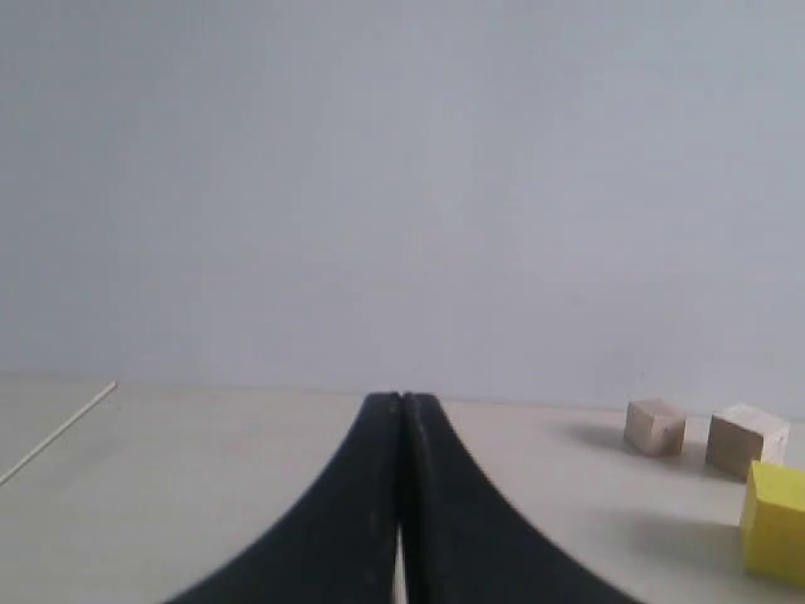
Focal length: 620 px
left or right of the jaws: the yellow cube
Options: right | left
right
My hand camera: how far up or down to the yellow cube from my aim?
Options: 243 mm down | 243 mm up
243 mm down
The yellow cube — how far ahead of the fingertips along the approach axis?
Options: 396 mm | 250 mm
250 mm
